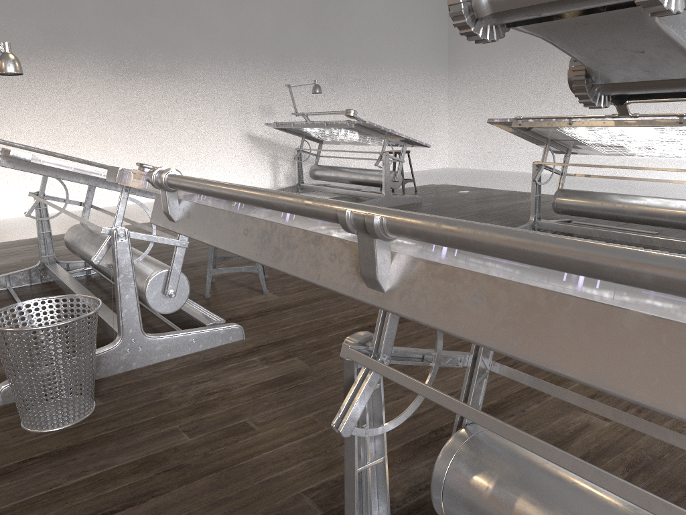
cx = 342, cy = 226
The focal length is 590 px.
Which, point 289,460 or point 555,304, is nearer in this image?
point 555,304

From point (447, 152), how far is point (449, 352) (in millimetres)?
9501

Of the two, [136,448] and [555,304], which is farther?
[136,448]

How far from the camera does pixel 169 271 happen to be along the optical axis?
251cm

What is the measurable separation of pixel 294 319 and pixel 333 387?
78 cm

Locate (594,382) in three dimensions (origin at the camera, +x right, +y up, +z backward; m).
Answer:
(0.12, -0.07, -0.27)

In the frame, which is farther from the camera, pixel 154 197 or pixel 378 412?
pixel 154 197

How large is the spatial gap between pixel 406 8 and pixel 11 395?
341 inches

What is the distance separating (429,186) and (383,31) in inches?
113

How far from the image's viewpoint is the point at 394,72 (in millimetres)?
9486

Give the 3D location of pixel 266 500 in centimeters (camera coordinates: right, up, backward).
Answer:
(-20, -71, -155)

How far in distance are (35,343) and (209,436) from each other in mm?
1308

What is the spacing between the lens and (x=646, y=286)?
0.24 metres

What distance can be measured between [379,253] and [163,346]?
2.26m

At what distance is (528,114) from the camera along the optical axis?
898 centimetres

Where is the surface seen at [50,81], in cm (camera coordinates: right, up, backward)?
(-325, 161, -660)

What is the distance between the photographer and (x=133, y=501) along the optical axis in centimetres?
156

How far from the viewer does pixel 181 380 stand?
2279 millimetres

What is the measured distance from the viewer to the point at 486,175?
8.98 meters

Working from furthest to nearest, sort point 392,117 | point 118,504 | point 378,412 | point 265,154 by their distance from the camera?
point 392,117 → point 265,154 → point 118,504 → point 378,412

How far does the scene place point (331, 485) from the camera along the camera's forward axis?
1.60m

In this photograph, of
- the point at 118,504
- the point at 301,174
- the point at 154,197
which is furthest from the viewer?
the point at 301,174

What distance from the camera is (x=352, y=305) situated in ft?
10.2
